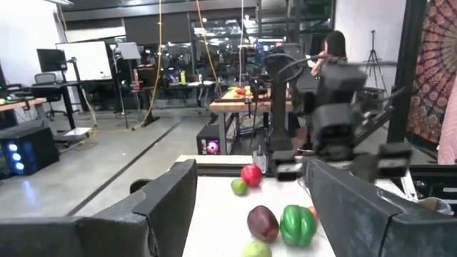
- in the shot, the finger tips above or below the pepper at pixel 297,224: above
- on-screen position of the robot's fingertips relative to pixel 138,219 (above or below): above
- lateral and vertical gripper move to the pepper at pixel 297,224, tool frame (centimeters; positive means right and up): 12.8, -29.5
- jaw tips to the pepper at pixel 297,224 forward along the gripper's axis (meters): 0.291
